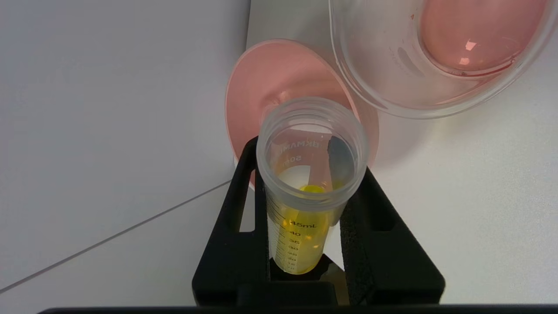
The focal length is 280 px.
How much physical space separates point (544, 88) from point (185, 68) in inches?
11.31

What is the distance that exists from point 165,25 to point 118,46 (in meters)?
0.046

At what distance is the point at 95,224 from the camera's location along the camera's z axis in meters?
0.309

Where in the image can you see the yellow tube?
(307, 191)

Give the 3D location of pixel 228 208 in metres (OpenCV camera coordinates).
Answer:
(-0.015, 0.016, 0.087)

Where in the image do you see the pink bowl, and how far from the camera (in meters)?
[261, 87], 0.274 meters

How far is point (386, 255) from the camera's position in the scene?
7.0cm

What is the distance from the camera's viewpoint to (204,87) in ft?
1.047

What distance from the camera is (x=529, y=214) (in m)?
0.193

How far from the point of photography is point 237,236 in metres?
0.076

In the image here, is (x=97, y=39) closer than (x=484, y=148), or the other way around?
(x=484, y=148)

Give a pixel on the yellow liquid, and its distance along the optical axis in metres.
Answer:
(305,235), 0.105 metres

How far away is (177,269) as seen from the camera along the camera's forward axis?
470mm

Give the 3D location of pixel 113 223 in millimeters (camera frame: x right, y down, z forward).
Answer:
(-189, 80, 326)

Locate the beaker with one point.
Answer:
(392, 87)

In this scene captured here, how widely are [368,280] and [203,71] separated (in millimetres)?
288

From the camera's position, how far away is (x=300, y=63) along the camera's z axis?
245mm

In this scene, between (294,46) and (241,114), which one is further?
(241,114)

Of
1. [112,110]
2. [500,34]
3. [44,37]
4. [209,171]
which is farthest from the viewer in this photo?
[209,171]

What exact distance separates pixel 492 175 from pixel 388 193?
8.6 cm

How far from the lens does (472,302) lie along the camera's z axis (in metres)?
0.244
